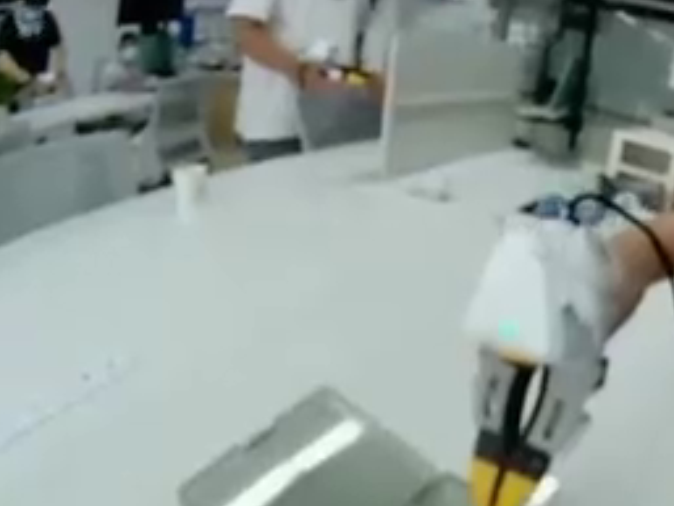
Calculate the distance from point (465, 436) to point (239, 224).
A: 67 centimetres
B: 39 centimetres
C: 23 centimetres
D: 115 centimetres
A
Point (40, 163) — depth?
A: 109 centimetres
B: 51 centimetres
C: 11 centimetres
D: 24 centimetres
A
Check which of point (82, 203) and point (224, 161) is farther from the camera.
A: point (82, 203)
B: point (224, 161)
B
